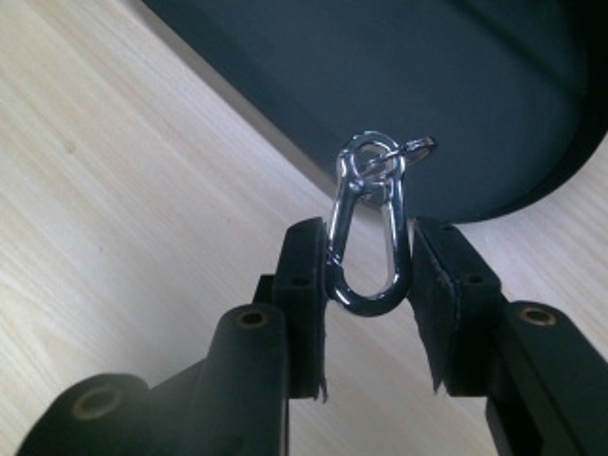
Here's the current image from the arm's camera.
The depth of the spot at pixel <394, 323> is 20.6 centimetres.
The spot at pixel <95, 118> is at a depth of 22.1 centimetres.
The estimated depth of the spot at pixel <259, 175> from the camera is 21.2 centimetres.
